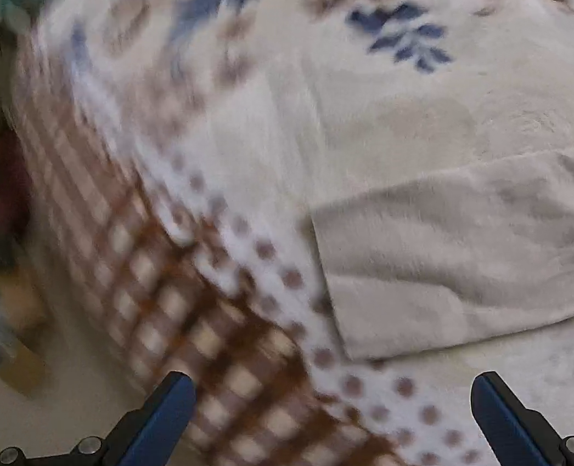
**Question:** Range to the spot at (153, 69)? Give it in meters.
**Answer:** Depth: 0.227 meters.

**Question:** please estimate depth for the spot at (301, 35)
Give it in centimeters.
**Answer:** Approximately 19.9 centimeters.

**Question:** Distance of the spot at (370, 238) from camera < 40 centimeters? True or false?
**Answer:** True

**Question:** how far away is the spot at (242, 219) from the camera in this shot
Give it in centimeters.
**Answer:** Approximately 19.1 centimeters.

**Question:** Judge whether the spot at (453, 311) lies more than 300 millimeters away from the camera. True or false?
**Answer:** False

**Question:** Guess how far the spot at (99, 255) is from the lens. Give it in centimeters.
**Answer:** That's 21.8 centimeters.

